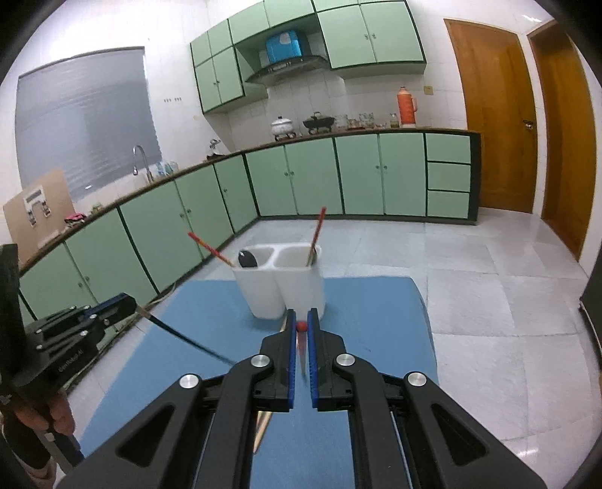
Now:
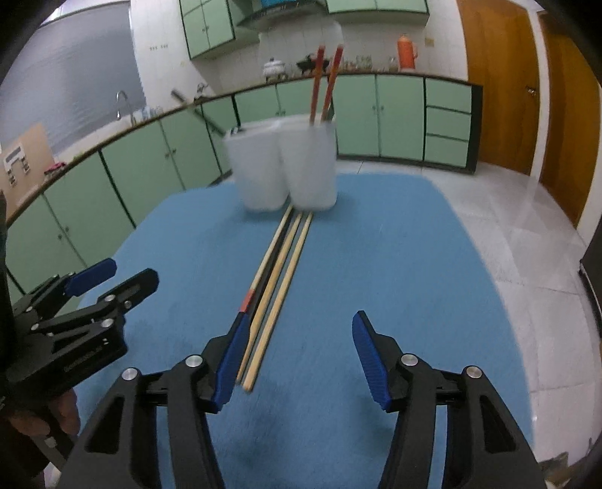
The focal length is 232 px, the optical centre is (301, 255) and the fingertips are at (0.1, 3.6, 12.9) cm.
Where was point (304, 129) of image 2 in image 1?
[295, 270]
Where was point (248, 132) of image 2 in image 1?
[252, 268]
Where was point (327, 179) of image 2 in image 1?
[316, 299]
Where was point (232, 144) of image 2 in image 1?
[239, 273]
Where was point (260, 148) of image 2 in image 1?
[262, 280]
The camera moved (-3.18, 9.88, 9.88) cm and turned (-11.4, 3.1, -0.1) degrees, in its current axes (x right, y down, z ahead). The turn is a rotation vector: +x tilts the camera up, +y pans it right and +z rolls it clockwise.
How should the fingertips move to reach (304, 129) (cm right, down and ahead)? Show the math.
Match in image 1: (295, 270)
Lens distortion: too large to triangulate
Depth ≈ 23.2 cm
Right of the camera ≈ 0.4 cm
Down from the camera ≈ -14.2 cm
Offset = (right, down, depth) − fingertips = (0.4, -14.2, 23.2) − (0.1, 3.6, 12.9) = (0.3, -17.8, 10.3) cm
Between the fingers? no
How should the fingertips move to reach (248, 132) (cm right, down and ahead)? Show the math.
Match in image 1: (252, 268)
Lens distortion: too large to triangulate
Depth ≈ 24.8 cm
Right of the camera ≈ -6.4 cm
Down from the camera ≈ -15.0 cm
Offset = (right, down, depth) − fingertips = (-6.4, -15.0, 24.8) − (0.1, 3.6, 12.9) = (-6.5, -18.6, 11.9) cm
Between the fingers? no
